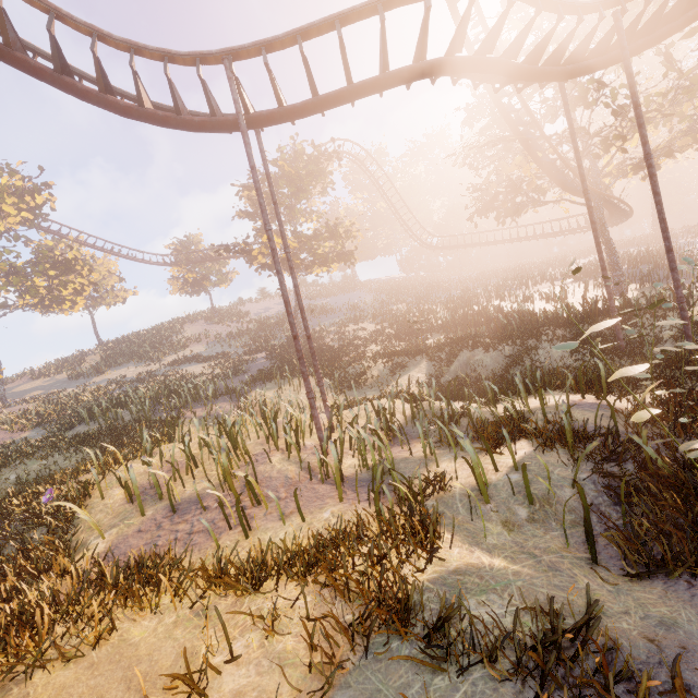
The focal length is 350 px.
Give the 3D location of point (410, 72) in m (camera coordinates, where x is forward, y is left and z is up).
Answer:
(8.41, -1.49, 6.67)

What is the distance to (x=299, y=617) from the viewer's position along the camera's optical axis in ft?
11.9

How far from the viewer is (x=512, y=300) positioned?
2884cm

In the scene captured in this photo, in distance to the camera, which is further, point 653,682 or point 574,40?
point 574,40

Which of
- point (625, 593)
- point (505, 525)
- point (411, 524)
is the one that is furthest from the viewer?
point (505, 525)

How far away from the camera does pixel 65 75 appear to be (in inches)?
323

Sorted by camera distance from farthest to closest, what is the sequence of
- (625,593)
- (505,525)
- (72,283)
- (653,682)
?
1. (72,283)
2. (505,525)
3. (625,593)
4. (653,682)

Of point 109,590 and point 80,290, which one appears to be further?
point 80,290

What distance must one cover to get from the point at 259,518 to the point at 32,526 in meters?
5.97

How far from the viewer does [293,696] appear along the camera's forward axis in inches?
113

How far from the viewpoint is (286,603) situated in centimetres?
395

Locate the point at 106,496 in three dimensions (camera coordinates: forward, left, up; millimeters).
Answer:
(8398, 5840, -3556)

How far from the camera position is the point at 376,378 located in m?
16.4

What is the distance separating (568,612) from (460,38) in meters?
10.9

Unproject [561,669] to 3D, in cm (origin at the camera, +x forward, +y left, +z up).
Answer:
(257, -156, -235)

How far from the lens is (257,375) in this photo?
1978 centimetres

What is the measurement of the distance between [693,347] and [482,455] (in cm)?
416

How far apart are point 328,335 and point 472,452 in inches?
991

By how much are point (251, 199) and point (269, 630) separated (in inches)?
1160

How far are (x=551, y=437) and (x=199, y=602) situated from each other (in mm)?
6117

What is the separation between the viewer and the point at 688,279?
22.5 m

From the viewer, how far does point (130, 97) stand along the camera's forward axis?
959 centimetres

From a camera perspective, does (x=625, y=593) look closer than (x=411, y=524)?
Yes
